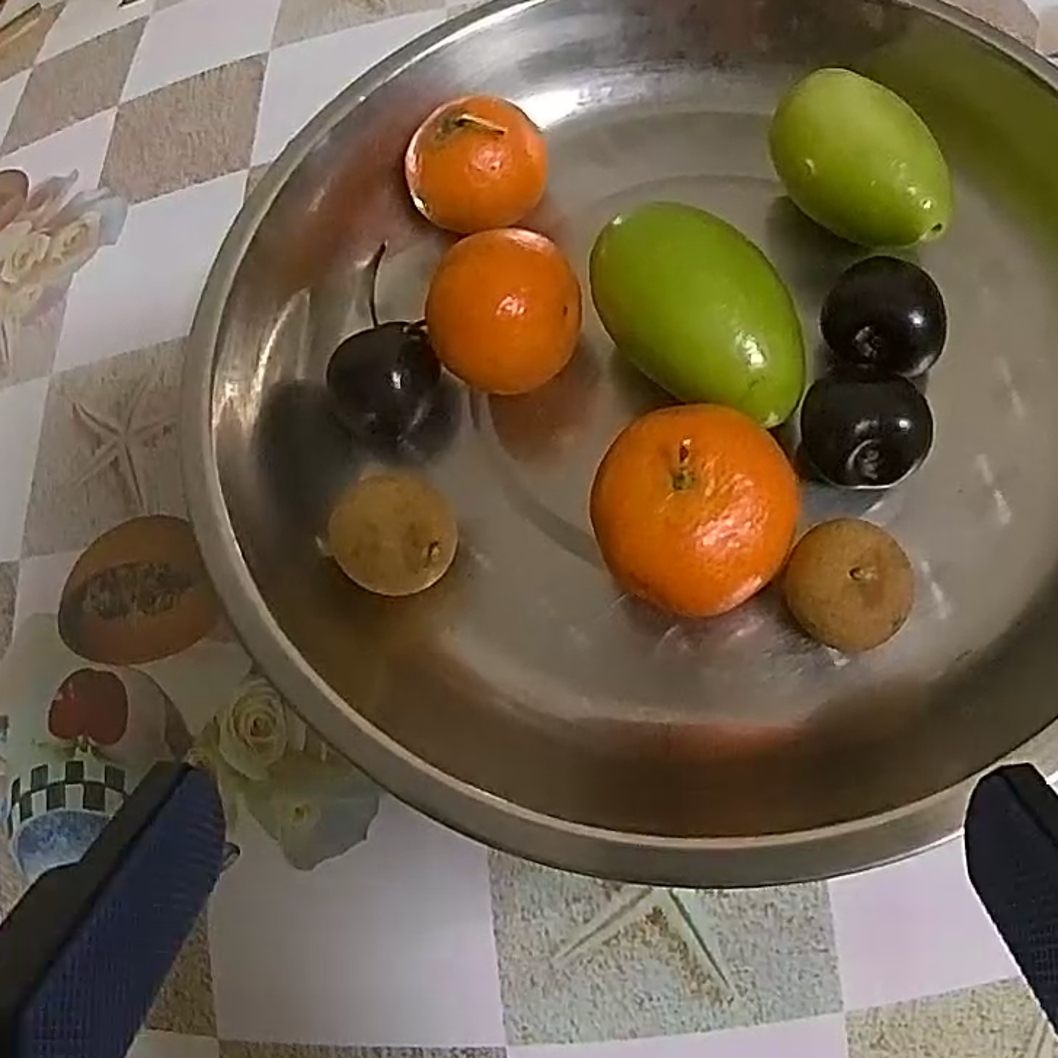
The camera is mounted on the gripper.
If the green fruit @ (702, 315) rested centered on top of the steel bowl @ (579, 728), would it hide the steel bowl @ (579, 728) from a camera looking straight down? -> no
To centre the green fruit @ (702, 315) in the photo, should the green fruit @ (702, 315) be slid right or left, as seen from the camera? -> left
If a slot were cut just big enough for the steel bowl @ (579, 728) to pass through lying flat, could the green fruit @ (702, 315) also pass through it? -> yes
Suppose the green fruit @ (702, 315) and a cup placed at the exact middle of the image trade positions. Which way does the green fruit @ (702, 315) travel, left or right? -> left
Once the photo is flipped left to right, which side of the frame holds the orange @ (693, 492), right or left? -> left
Zoomed in at the bottom of this image and scrolling up, which of the orange @ (693, 492) or the green fruit @ (702, 315) comes into view first? -> the orange
